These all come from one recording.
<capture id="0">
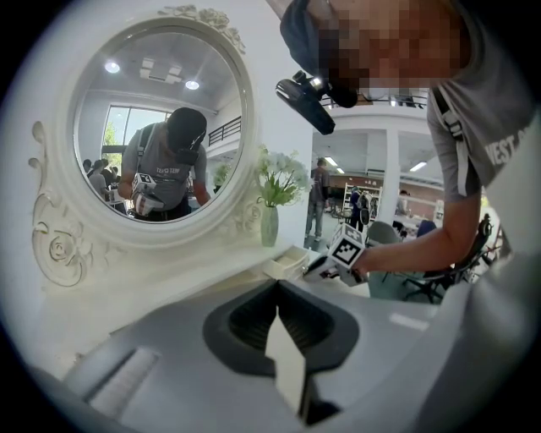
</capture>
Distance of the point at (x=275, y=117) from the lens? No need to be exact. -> roughly 0.51 m
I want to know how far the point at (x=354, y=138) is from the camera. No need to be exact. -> roughly 2.21 m
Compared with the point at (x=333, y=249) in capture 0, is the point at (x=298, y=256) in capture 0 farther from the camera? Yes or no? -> yes
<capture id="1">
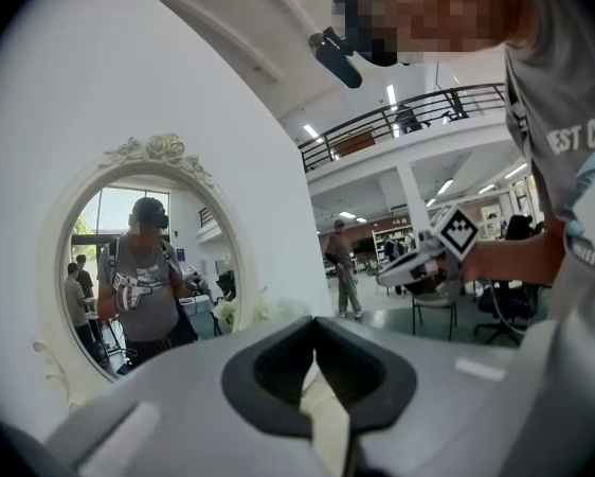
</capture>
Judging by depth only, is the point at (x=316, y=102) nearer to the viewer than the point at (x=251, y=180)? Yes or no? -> no
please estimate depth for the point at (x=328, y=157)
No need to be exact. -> roughly 2.83 m
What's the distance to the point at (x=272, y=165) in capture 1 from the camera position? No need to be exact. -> roughly 0.88 m
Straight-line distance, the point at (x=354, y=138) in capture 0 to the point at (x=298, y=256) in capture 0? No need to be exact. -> roughly 3.05 m
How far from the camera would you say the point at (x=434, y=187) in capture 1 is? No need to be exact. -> roughly 3.15 m
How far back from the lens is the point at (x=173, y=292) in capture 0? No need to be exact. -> roughly 0.21 m
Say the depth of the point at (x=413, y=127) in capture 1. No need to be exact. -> roughly 2.11 m
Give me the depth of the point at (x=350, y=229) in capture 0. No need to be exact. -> roughly 0.30 m
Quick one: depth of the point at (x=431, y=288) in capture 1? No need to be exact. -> roughly 0.23 m
